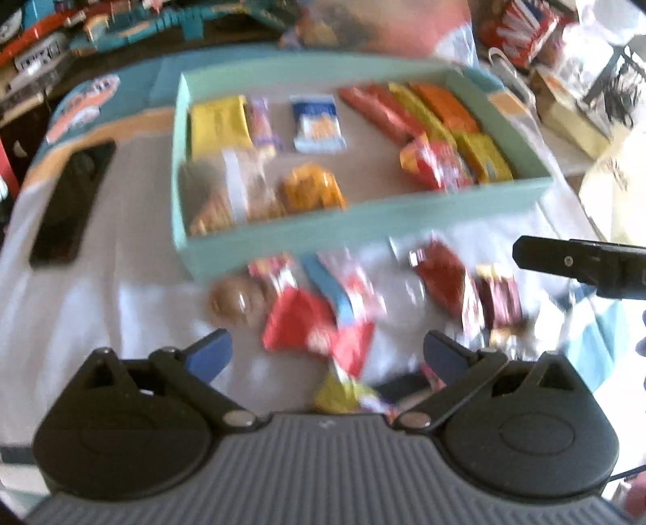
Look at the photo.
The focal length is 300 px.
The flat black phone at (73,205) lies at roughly 229 millimetres from the camera.
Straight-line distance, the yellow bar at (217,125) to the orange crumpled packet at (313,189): 149 millimetres.
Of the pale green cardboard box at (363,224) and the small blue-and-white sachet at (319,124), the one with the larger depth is the small blue-and-white sachet.
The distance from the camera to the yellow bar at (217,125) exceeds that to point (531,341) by 54 millimetres.
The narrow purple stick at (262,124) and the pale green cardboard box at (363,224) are 162 millimetres apart.
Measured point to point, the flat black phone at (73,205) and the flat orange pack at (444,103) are 471 millimetres apart.
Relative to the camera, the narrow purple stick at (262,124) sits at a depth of 285 millimetres.
